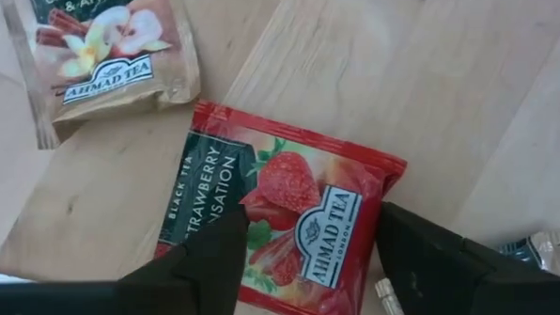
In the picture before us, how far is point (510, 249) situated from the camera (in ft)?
0.30

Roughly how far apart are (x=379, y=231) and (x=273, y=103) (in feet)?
0.18

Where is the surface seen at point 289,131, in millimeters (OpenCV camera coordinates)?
(3, -8, 93)

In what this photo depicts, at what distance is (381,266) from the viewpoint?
99mm

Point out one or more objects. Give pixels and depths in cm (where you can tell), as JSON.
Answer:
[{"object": "brown cinnamon-and-apple sachet", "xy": [100, 52]}, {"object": "wooden table", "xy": [391, 71], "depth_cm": 9.6}, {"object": "red strawberry sachet", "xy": [287, 222], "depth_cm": 9.3}]

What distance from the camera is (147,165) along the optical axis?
103 mm

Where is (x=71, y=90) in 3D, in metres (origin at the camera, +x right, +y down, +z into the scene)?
(-0.071, -0.023, 0.103)

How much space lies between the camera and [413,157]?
9.6 centimetres

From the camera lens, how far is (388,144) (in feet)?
0.32

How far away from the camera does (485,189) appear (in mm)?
95

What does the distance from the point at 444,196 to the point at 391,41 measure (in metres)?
0.05

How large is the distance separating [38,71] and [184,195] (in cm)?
6.7

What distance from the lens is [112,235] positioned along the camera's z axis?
0.10 meters

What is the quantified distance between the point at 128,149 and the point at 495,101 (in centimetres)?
12.0

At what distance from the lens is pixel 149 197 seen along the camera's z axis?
4.05 inches

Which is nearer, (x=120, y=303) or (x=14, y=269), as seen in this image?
(x=120, y=303)
